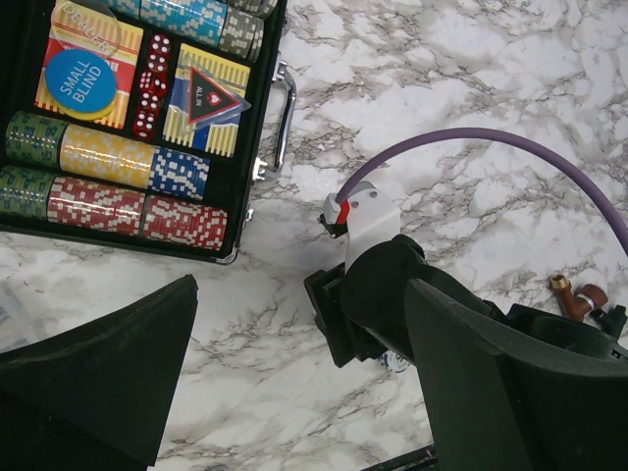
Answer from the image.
**Question:** Let me know the depth of pixel (x=493, y=97). Use inches. Format: JSON
**Answer:** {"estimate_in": 21.1}

**Question:** Distance of the yellow-blue card box at (x=230, y=131) relative to pixel (x=228, y=422)? Use inches. Format: JSON
**Answer:** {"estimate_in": 11.9}

**Question:** How much distance separates the camera from the dark red triangle at (x=208, y=99)? Use inches. Format: JSON
**Answer:** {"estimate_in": 13.8}

**Question:** So how far away from us is pixel (x=72, y=17) in this picture? Use inches. Format: JSON
**Answer:** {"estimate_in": 12.2}

**Question:** How far is pixel (x=248, y=26) from me, looking through this camera? Use inches. Format: JSON
**Answer:** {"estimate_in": 13.9}

